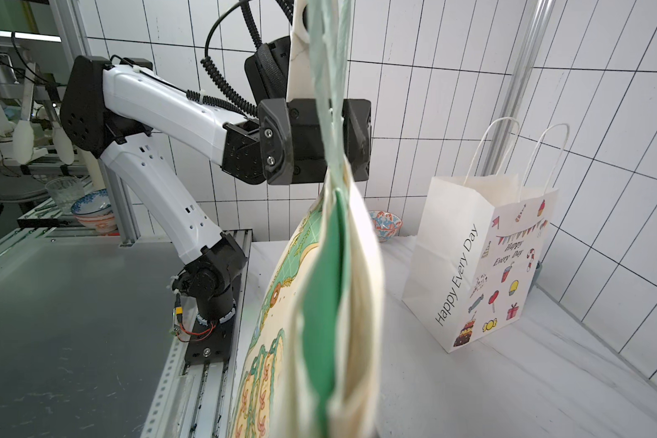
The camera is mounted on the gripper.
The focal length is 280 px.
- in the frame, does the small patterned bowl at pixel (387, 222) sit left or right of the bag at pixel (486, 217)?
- left
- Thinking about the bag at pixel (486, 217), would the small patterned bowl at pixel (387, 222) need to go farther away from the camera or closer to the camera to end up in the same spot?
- closer
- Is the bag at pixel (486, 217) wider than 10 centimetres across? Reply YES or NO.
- YES
